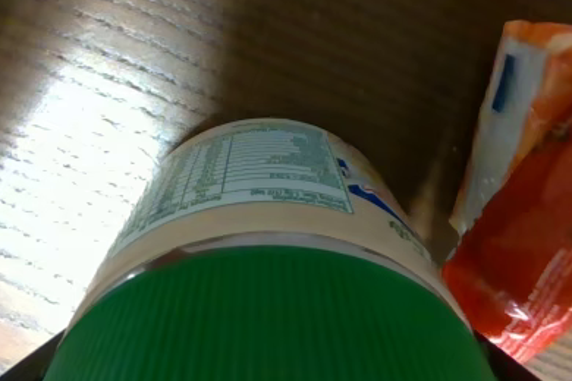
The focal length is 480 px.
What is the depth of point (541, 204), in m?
0.085
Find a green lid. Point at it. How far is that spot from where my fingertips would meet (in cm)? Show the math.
Where the fingertips would meet: at (264, 367), depth ≈ 9.5 cm
Green lid: at (251, 328), depth ≈ 5.5 cm
Forward = object depth - fingertip depth = 5.5 - 9.5 = -4.0 cm
Right of the fingertips ≈ -0.1 cm
Down from the fingertips ≈ -1.9 cm
Total distance = √(forward² + right² + down²) = √((-4.0)² + (-0.1)² + (-1.9)²) = 4.4 cm
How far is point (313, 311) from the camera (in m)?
0.057
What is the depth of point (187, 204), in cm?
8.0
